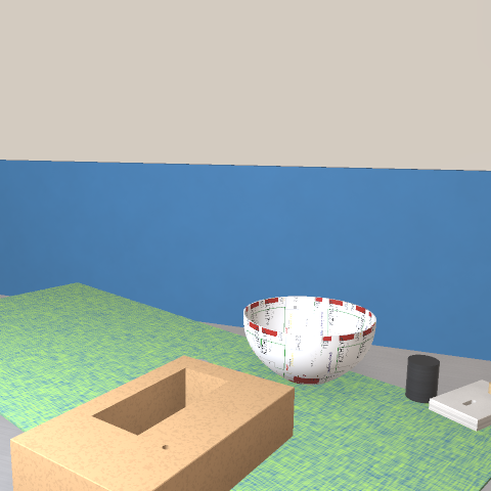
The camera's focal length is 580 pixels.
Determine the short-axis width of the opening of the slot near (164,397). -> 0.05 m.
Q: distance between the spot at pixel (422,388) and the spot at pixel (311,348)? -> 0.11 m.
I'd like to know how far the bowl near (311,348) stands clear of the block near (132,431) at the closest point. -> 0.06 m.
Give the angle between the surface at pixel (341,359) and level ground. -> 69°.
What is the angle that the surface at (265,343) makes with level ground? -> 80°.
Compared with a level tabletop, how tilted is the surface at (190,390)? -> 90°.
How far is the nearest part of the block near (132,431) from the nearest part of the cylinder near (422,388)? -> 0.14 m.
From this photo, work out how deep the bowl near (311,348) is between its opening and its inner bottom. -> 0.06 m.
